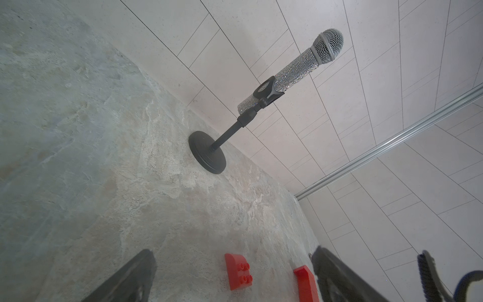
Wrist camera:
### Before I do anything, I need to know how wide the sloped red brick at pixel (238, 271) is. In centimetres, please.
Roughly 3.6 centimetres.

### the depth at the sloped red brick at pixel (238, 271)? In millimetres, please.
Roughly 245 millimetres.

